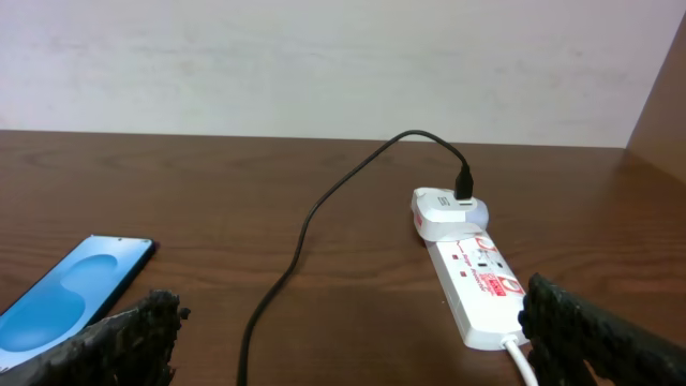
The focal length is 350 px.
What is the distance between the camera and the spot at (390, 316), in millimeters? about 298 mm
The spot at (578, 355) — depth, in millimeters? about 74 mm
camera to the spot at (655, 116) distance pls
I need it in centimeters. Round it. about 59 cm
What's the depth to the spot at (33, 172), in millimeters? about 477 mm
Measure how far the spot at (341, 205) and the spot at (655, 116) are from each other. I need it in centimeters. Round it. about 58 cm
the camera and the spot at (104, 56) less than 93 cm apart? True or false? true
